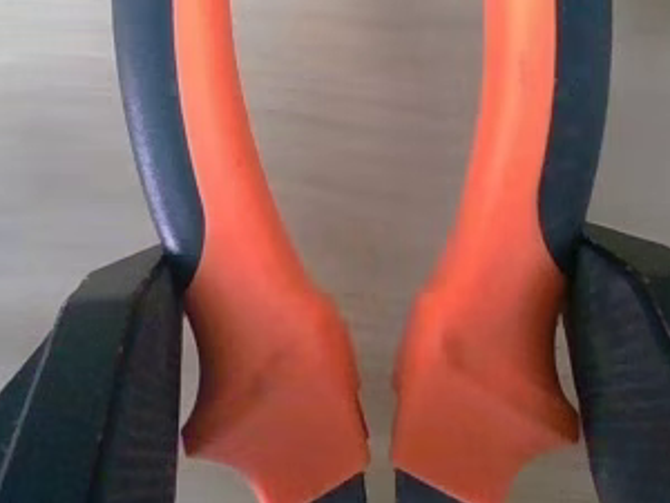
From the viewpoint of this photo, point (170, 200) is 3.4 in away.
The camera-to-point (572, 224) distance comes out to 3.5 in.
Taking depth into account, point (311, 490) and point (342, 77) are 2.7 in apart.
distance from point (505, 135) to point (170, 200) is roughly 1.3 in
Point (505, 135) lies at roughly 3.4 in from the camera.
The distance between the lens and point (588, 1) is 3.4 in.
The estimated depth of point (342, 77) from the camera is 5.4 in.
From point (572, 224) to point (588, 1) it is 0.9 in.
